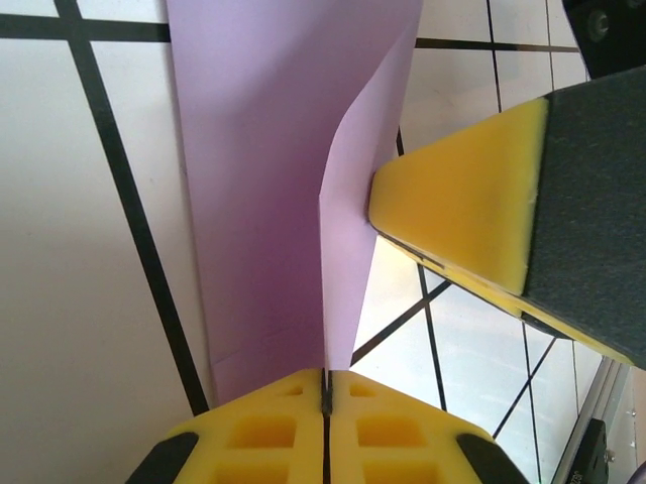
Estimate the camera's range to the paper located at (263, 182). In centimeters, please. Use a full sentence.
Relative to the camera, the paper located at (263, 182) sits at a depth of 10.6 centimeters.
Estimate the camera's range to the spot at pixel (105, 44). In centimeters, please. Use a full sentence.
Relative to the camera, the spot at pixel (105, 44) sits at a depth of 7.8 centimeters.
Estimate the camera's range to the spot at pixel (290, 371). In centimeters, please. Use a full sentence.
Relative to the camera, the spot at pixel (290, 371) sits at a depth of 11.3 centimeters.
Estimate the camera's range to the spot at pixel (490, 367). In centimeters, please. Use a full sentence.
Relative to the camera, the spot at pixel (490, 367) sits at a depth of 21.0 centimeters.
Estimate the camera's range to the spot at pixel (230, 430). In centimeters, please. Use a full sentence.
Relative to the camera, the spot at pixel (230, 430) sits at a depth of 6.6 centimeters.
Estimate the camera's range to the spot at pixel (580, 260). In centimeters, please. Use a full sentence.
Relative to the camera, the spot at pixel (580, 260) sits at a depth of 6.6 centimeters.
